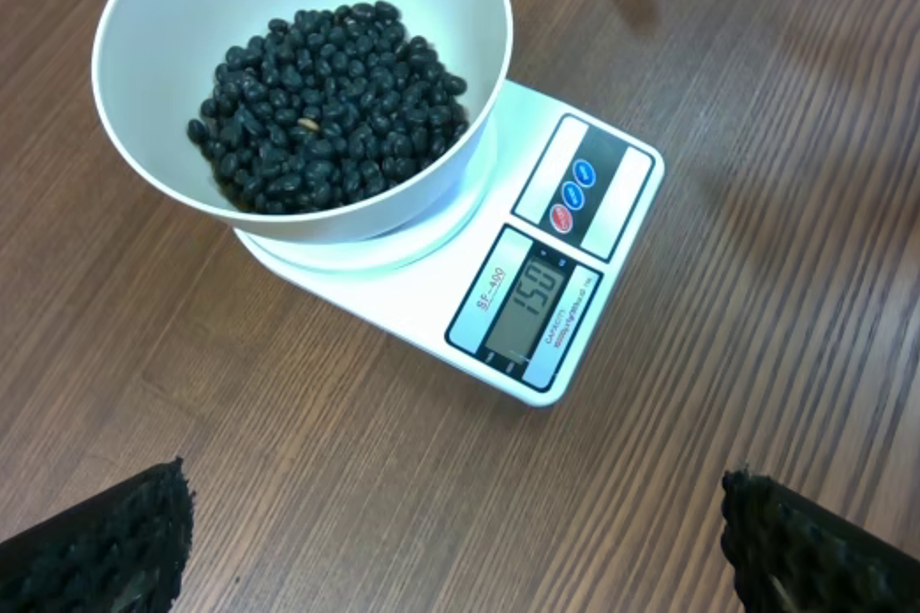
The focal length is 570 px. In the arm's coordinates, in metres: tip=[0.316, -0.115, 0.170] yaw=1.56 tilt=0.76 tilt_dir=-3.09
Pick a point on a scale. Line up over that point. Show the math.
Scale: at (482, 280)
Going straight down, the gripper lands at: (489, 484)
Error right in the picture ~ -0.003 m
Error up in the picture ~ 0.095 m
Picture right, in the arm's axes = (cos(yaw), sin(yaw)) = (cos(1.56), sin(1.56)) = (0.011, 1.000)
Picture up, in the arm's axes = (-sin(yaw), cos(yaw)) = (-1.000, 0.011)
Move = error right * picture right + error up * picture up = -0.003 * (0.011, 1.000) + 0.095 * (-1.000, 0.011) = (-0.095, -0.002) m
Target = tip + move = (0.316, -0.115) + (-0.095, -0.002) = (0.221, -0.117) m
Length of the move = sqrt((-0.095)**2 + (-0.002)**2) = 0.095 m
Already lined up (within 0.02 m)? 0.095 >= 0.02, so no
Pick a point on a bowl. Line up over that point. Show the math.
Bowl: at (173, 20)
Going straight down, the gripper lands at: (489, 484)
Error right in the picture ~ -0.141 m
Error up in the picture ~ 0.198 m
Picture right, in the arm's axes = (cos(yaw), sin(yaw)) = (cos(1.56), sin(1.56)) = (0.011, 1.000)
Picture up, in the arm's axes = (-sin(yaw), cos(yaw)) = (-1.000, 0.011)
Move = error right * picture right + error up * picture up = -0.141 * (0.011, 1.000) + 0.198 * (-1.000, 0.011) = (-0.200, -0.139) m
Target = tip + move = (0.316, -0.115) + (-0.200, -0.139) = (0.116, -0.254) m
Length of the move = sqrt((-0.200)**2 + (-0.139)**2) = 0.244 m
Already lined up (within 0.02 m)? 0.244 >= 0.02, so no
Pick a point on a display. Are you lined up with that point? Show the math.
Display: at (541, 280)
Going straight down, the gripper lands at: (489, 484)
Error right in the picture ~ 0.026 m
Error up in the picture ~ 0.096 m
Picture right, in the arm's axes = (cos(yaw), sin(yaw)) = (cos(1.56), sin(1.56)) = (0.011, 1.000)
Picture up, in the arm's axes = (-sin(yaw), cos(yaw)) = (-1.000, 0.011)
Move = error right * picture right + error up * picture up = 0.026 * (0.011, 1.000) + 0.096 * (-1.000, 0.011) = (-0.096, 0.027) m
Target = tip + move = (0.316, -0.115) + (-0.096, 0.027) = (0.220, -0.088) m
Length of the move = sqrt((-0.096)**2 + 0.027**2) = 0.100 m
Lined up (within 0.02 m)? 0.100 >= 0.02, so no
